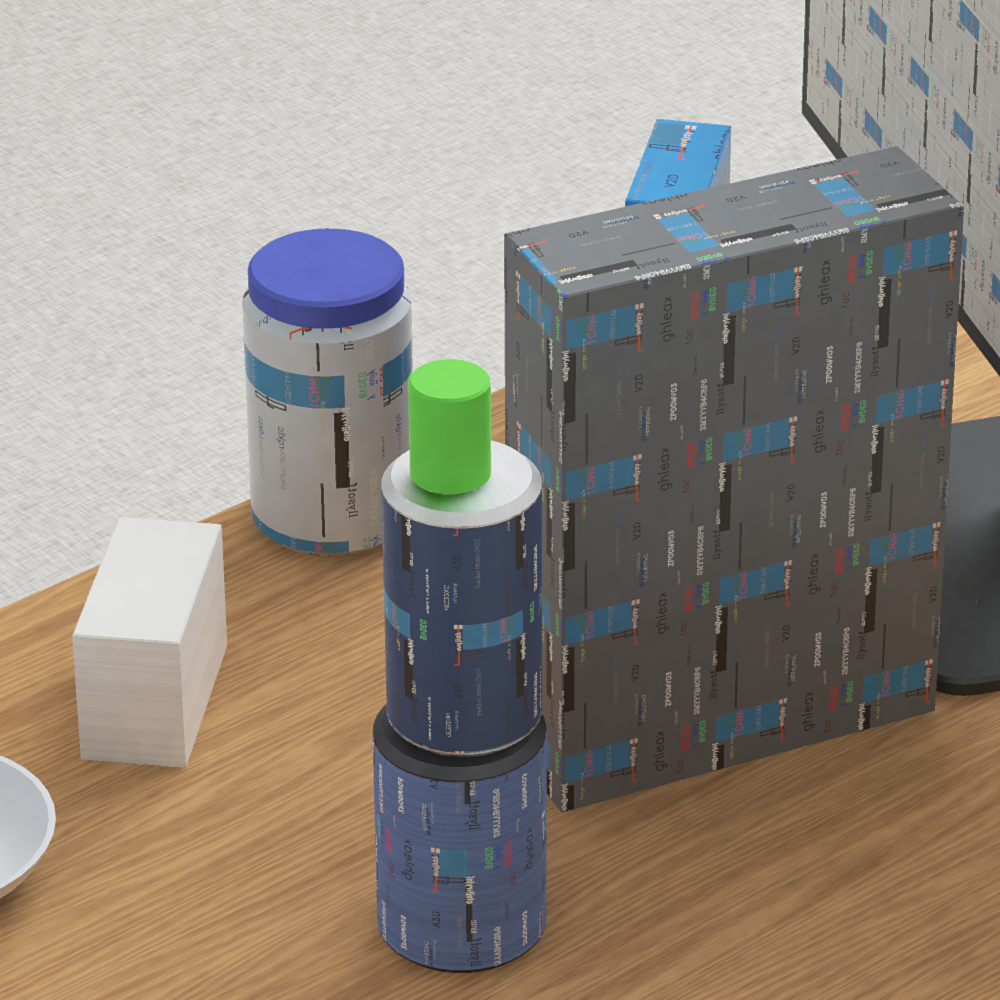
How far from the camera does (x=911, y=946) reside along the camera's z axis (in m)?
1.93

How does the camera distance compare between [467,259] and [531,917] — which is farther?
[467,259]

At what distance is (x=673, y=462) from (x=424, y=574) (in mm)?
170

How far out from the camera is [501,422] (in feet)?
7.54

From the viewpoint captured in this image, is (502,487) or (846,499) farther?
(846,499)

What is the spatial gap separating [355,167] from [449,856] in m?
2.09

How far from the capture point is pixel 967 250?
217.1cm

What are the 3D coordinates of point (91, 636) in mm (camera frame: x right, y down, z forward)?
(-185, 62, 2013)

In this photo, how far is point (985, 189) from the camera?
2.13 meters

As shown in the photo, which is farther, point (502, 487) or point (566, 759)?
point (566, 759)

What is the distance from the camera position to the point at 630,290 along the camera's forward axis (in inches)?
74.08

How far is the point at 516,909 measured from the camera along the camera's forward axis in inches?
75.02

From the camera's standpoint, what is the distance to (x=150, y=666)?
79.39 inches

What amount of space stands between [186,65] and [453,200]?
1.178 feet

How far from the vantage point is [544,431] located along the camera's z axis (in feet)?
6.31

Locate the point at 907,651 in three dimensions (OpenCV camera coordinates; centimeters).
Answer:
(18.8, 7.0, 205.3)

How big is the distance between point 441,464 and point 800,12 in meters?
2.43

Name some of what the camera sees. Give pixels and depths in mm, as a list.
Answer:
- jar (325, 386): 2134 mm
- box (150, 642): 2009 mm
